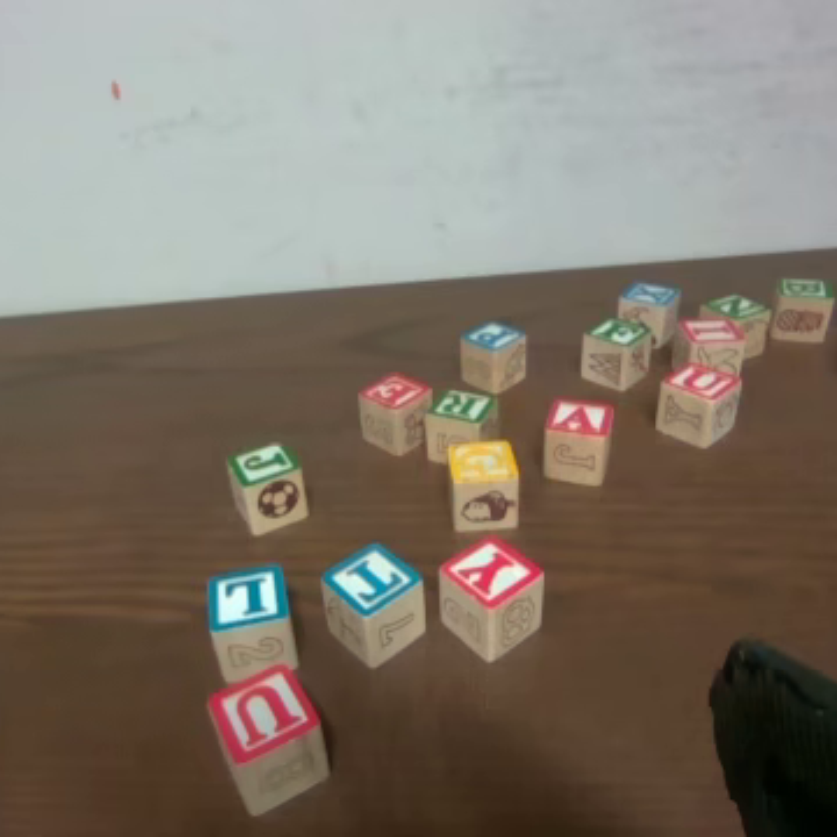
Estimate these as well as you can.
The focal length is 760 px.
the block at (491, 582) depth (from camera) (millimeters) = 286
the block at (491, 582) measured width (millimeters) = 41
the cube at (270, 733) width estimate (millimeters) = 32
